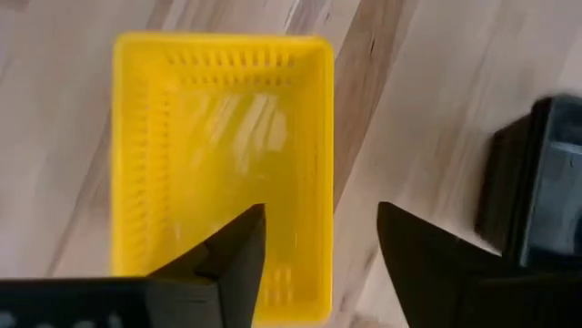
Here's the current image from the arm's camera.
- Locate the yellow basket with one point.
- (x=218, y=137)
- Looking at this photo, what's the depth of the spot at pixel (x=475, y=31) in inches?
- Approximately 9.4 inches.
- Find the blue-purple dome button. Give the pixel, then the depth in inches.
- I don't see the blue-purple dome button anywhere in the frame.
